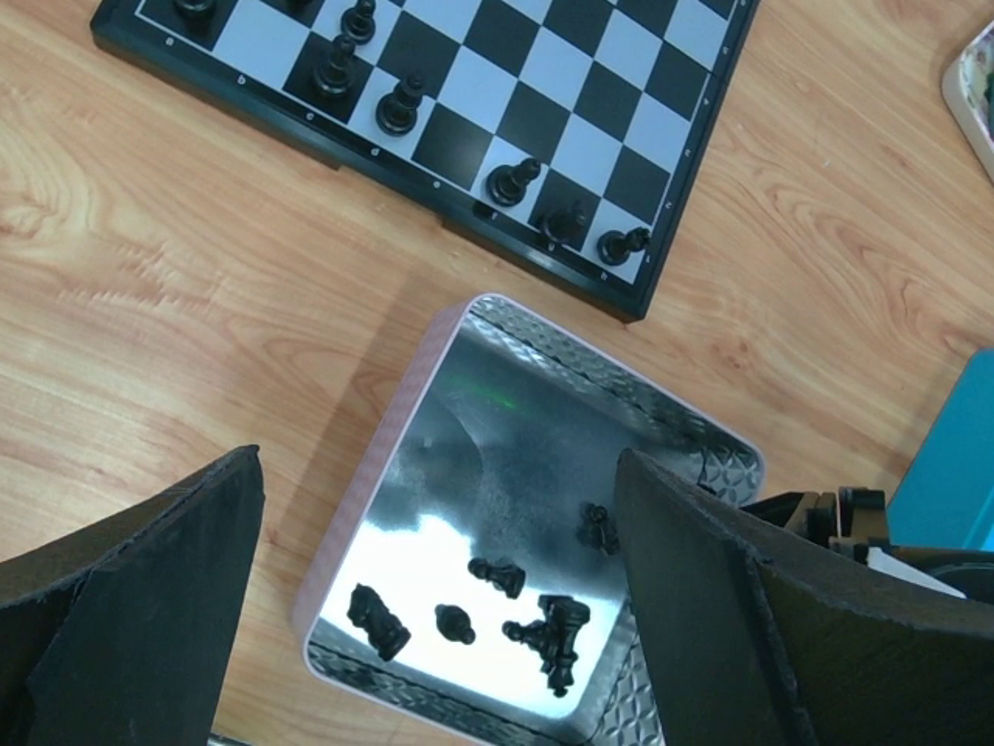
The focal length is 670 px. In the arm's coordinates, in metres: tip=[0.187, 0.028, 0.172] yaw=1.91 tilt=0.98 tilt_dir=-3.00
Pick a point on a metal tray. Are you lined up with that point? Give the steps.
Metal tray: at (516, 418)
Where the gripper would land if it went straight down: (336, 436)
Offset right in the picture ≈ 0.088 m
Offset up in the picture ≈ 0.010 m
Picture right, in the arm's axes = (cos(yaw), sin(yaw)) = (cos(1.91), sin(1.91)) = (-0.333, 0.943)
Picture up, in the arm's axes = (-sin(yaw), cos(yaw)) = (-0.943, -0.333)
Move = offset right · picture right + offset up · picture up = 0.088 · (-0.333, 0.943) + 0.010 · (-0.943, -0.333) = (-0.039, 0.080) m
Target = tip + move = (0.187, 0.028) + (-0.039, 0.080) = (0.148, 0.108) m
Length of the move = √((-0.039)² + 0.080²) = 0.089 m
Lined up (within 0.02 m)? 0.089 ≥ 0.02, so no
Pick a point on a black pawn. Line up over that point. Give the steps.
Black pawn: at (511, 177)
Where the gripper would land if it went straight down: (336, 436)
Offset right in the picture ≈ 0.075 m
Offset up in the picture ≈ 0.121 m
Picture right, in the arm's axes = (cos(yaw), sin(yaw)) = (cos(1.91), sin(1.91)) = (-0.333, 0.943)
Picture up, in the arm's axes = (-sin(yaw), cos(yaw)) = (-0.943, -0.333)
Move = offset right · picture right + offset up · picture up = 0.075 · (-0.333, 0.943) + 0.121 · (-0.943, -0.333) = (-0.139, 0.030) m
Target = tip + move = (0.187, 0.028) + (-0.139, 0.030) = (0.048, 0.058) m
Length of the move = √((-0.139)² + 0.030²) = 0.142 m
Lined up to begin with (within 0.02 m)? 0.142 ≥ 0.02, so no
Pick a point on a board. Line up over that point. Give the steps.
Board: at (575, 84)
Where the gripper would land if it went straight down: (336, 436)
Offset right in the picture ≈ 0.112 m
Offset up in the picture ≈ 0.177 m
Picture right, in the arm's axes = (cos(yaw), sin(yaw)) = (cos(1.91), sin(1.91)) = (-0.333, 0.943)
Picture up, in the arm's axes = (-sin(yaw), cos(yaw)) = (-0.943, -0.333)
Move = offset right · picture right + offset up · picture up = 0.112 · (-0.333, 0.943) + 0.177 · (-0.943, -0.333) = (-0.204, 0.047) m
Target = tip + move = (0.187, 0.028) + (-0.204, 0.047) = (-0.017, 0.075) m
Length of the move = √((-0.204)² + 0.047²) = 0.209 m
Lined up to begin with (within 0.02 m)? 0.209 ≥ 0.02, so no
